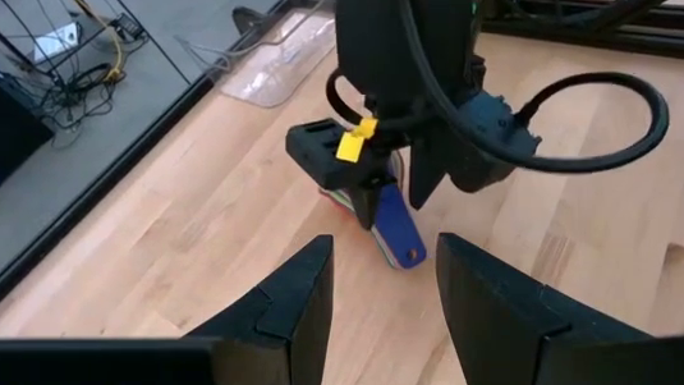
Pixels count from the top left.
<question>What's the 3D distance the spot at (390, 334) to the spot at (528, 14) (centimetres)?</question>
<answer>From the spot at (390, 334) to the spot at (528, 14) it is 45.5 centimetres.</answer>
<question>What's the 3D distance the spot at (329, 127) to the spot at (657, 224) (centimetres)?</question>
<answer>From the spot at (329, 127) to the spot at (657, 224) it is 31.6 centimetres.</answer>
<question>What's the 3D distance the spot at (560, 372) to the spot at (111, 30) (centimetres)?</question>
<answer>From the spot at (560, 372) to the spot at (111, 30) it is 321.1 centimetres.</answer>
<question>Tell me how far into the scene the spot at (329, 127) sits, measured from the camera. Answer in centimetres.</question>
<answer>The spot at (329, 127) is at a depth of 27.5 centimetres.</answer>
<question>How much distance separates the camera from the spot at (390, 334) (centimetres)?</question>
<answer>The spot at (390, 334) sits 37.1 centimetres from the camera.</answer>
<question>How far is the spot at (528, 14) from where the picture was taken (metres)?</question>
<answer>From the lens, the spot at (528, 14) is about 0.545 metres away.</answer>
